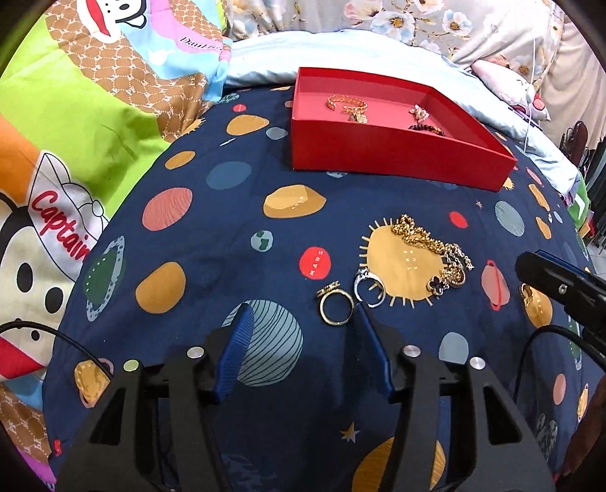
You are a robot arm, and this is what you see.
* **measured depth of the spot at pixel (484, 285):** 0.134 metres.
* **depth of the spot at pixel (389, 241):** 0.154 metres.
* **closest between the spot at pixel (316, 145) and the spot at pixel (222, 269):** The spot at pixel (222, 269).
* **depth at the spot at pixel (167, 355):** 0.103 metres.
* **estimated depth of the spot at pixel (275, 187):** 0.183 metres.
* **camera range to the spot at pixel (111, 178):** 0.175 metres.
